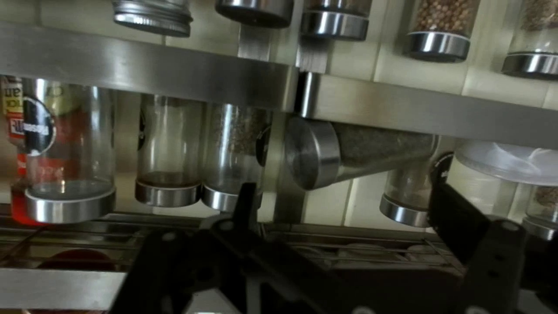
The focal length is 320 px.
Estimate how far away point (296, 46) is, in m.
0.244
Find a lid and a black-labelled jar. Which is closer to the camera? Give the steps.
Lid: pixel (312, 153), depth ≈ 18.0 cm
Black-labelled jar: pixel (169, 181), depth ≈ 21.0 cm
Comparison: 18.0 < 21.0
Answer: lid
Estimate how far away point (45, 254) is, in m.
0.193
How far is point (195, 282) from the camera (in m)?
0.113
